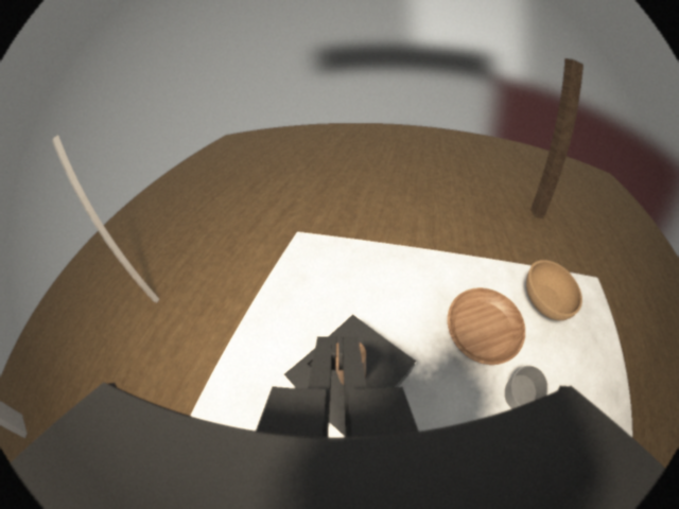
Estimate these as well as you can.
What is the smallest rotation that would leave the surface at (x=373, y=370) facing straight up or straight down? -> 0 deg
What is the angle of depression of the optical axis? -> 44 deg
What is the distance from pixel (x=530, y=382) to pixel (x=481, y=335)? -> 9.4 centimetres
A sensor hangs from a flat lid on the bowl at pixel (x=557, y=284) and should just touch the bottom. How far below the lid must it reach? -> 3.1 centimetres
